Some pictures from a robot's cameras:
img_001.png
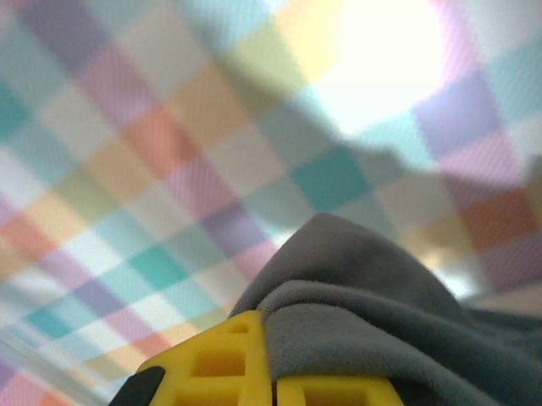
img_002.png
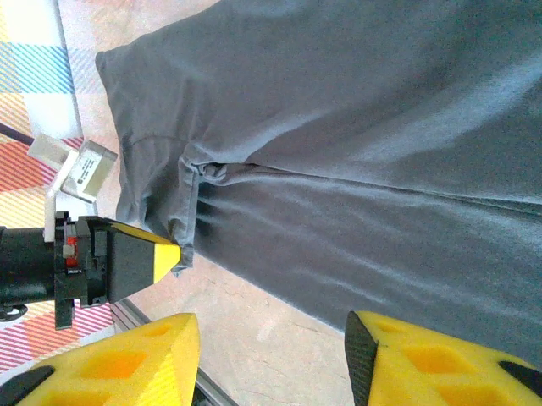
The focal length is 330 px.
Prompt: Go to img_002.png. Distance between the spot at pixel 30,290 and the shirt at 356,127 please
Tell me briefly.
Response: That's roughly 247 millimetres.

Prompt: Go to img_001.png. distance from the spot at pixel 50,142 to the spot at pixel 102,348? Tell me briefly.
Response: roughly 504 millimetres

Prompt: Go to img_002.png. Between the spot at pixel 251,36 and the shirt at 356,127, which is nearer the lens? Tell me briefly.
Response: The nearer one is the shirt at 356,127.

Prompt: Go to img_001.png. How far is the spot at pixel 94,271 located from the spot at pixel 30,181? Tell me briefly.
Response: About 200 millimetres apart.

